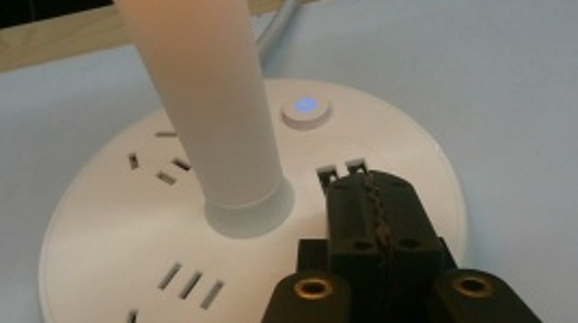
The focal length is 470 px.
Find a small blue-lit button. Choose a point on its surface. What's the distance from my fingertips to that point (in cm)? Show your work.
Where the fingertips would meet: at (361, 229), depth ≈ 11.4 cm
Small blue-lit button: at (307, 108), depth ≈ 14.8 cm
Ahead = object depth - fingertip depth = 14.8 - 11.4 = 3.4 cm
Right of the fingertips ≈ -1.4 cm
Down from the fingertips ≈ -3.6 cm
Distance = sqrt(ahead^2 + right^2 + down^2) = sqrt(3.4^2 + (-1.4)^2 + (-3.6)^2) = 5.1 cm
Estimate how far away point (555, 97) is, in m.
0.189
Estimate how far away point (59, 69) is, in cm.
23.9
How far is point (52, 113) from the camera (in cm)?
21.5
